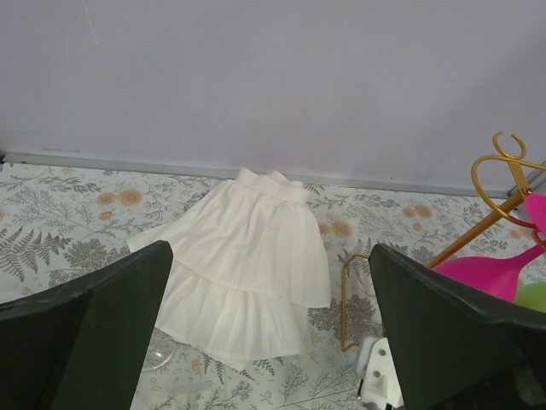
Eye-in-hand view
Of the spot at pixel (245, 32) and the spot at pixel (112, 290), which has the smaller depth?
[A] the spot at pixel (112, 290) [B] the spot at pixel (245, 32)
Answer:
A
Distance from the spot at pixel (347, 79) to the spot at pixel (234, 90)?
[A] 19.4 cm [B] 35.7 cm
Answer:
A
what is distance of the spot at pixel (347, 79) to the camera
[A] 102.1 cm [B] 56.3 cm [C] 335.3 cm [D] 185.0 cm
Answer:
B
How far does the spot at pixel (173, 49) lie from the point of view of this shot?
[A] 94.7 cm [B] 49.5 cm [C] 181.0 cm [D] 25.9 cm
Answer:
B
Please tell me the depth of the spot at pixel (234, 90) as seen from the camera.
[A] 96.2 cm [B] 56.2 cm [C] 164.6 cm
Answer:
B
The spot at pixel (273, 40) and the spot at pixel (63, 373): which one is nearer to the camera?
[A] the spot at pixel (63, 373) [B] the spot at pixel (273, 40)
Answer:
A
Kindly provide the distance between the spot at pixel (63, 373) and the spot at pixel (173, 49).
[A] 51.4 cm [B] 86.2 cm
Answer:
A
